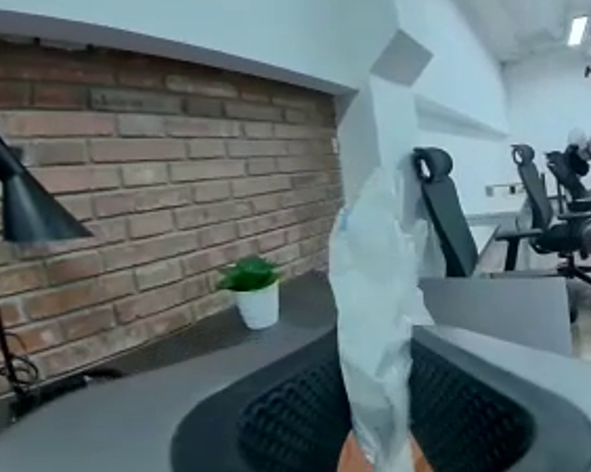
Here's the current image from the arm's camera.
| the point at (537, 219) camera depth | 1.81 m |
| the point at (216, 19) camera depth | 0.72 m |
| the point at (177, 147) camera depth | 0.82 m |
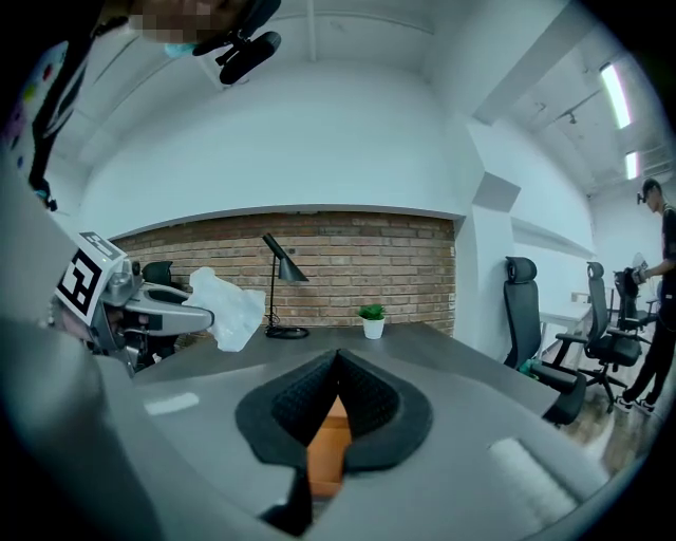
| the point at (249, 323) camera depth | 0.19 m |
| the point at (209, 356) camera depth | 0.47 m |
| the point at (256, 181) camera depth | 0.80 m |
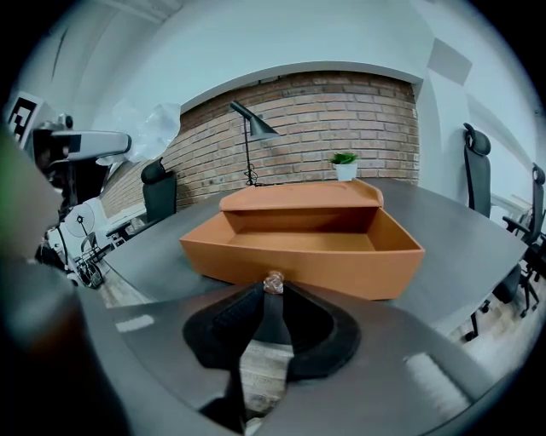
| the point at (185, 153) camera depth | 0.88 m |
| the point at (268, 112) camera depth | 0.67 m |
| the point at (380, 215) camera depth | 0.14 m |
